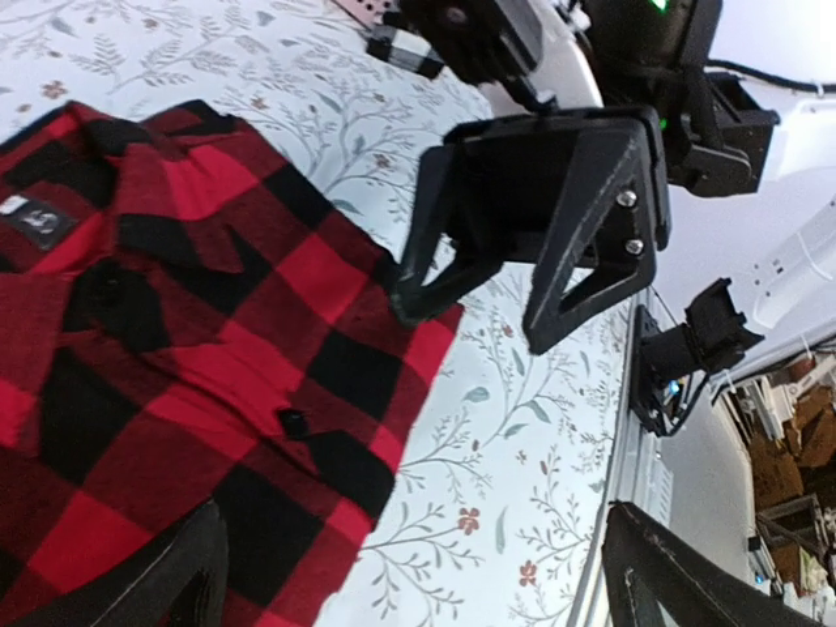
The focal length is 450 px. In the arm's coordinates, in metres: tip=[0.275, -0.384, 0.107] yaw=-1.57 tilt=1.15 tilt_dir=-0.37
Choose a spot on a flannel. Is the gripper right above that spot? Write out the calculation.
Flannel: at (204, 345)
Going straight down, the gripper lands at: (297, 537)
Offset right in the image ~ -0.044 m
Offset up in the image ~ 0.062 m
Image right, in the arm's axes = (cos(yaw), sin(yaw)) = (cos(-1.57), sin(-1.57)) = (0.001, -1.000)
Image up, in the arm's axes = (-sin(yaw), cos(yaw)) = (1.000, 0.001)
Move = offset right * image right + offset up * image up = -0.044 * (0.001, -1.000) + 0.062 * (1.000, 0.001) = (0.062, 0.044) m
New position = tip + move = (0.275, -0.384) + (0.062, 0.044) = (0.337, -0.340) m
Distance to move = sqrt(0.062**2 + 0.044**2) = 0.076 m
Lined up (within 0.02 m)? 0.076 >= 0.02, so no
